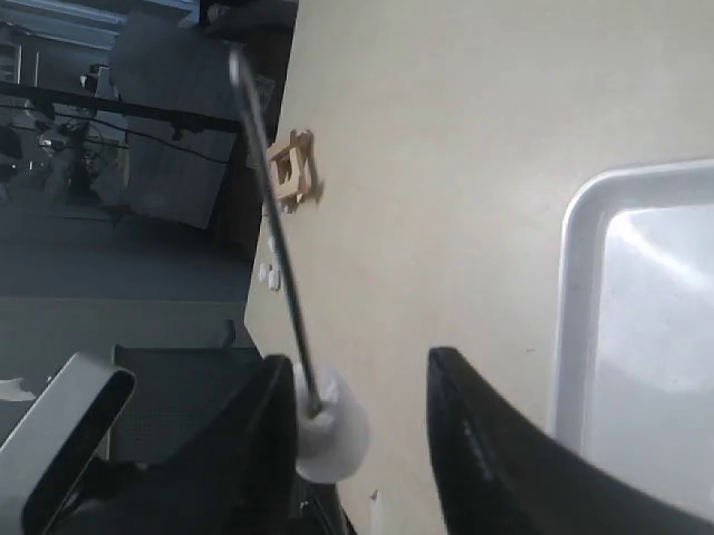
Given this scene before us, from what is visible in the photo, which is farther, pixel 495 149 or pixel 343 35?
pixel 343 35

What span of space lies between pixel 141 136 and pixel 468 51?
1417 mm

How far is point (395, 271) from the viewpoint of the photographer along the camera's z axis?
45.5 cm

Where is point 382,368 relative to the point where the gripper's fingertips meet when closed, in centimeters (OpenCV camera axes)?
(2.1, 7.1, 33.9)

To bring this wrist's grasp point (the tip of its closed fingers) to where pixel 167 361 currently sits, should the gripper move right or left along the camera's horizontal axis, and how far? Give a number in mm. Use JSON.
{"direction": "left", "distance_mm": 307}

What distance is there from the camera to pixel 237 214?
1759 mm

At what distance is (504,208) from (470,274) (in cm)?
5.1

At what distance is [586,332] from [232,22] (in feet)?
5.26

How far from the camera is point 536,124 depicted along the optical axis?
32.6 cm

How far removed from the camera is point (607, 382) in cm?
26.0

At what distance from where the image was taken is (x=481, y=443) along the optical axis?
0.08 metres

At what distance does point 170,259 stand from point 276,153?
3.809 feet

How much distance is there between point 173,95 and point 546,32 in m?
1.49

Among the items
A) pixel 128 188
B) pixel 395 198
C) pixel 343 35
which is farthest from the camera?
pixel 128 188

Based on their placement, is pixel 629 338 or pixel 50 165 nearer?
pixel 629 338

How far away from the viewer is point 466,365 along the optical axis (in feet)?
0.35

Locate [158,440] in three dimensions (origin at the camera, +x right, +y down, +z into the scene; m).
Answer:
(-0.277, 0.278, 0.780)

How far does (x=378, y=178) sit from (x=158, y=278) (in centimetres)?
125.6

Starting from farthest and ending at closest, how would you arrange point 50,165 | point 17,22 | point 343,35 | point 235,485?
point 17,22, point 50,165, point 343,35, point 235,485

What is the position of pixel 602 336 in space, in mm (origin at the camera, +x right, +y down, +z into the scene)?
(119, 45, 266)

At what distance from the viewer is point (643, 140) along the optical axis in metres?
0.26

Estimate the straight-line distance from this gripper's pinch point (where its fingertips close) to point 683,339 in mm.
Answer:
174

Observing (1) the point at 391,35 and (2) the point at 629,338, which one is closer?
(2) the point at 629,338

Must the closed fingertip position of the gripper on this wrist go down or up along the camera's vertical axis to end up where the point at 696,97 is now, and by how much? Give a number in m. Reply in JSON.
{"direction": "up", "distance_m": 0.097}

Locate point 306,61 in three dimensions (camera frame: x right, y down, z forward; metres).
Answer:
(-0.066, -0.241, 0.733)

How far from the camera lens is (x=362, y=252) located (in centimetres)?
51.5

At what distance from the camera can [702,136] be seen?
0.769ft
